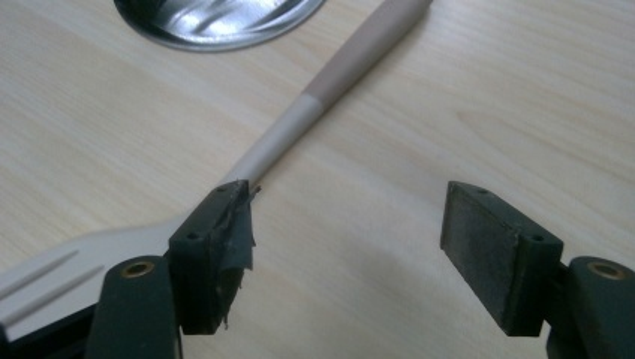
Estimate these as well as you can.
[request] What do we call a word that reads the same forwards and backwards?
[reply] A word that reads the same in both directions is called a palindrome.
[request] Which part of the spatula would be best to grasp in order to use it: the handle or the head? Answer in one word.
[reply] Handle
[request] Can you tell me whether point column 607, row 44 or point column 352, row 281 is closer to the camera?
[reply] point column 352, row 281
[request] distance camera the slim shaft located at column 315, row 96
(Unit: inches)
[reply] ~6.8 inches
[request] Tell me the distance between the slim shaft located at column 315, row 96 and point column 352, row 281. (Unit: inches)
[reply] ~3.7 inches
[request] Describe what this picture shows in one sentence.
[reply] A pale slotted spatula with a long handle lies on a light wood-grain surface near a shiny metal object, with two dark gripper fingers in the foreground.
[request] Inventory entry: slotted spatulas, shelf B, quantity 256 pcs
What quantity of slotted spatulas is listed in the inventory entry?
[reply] 256 pcs
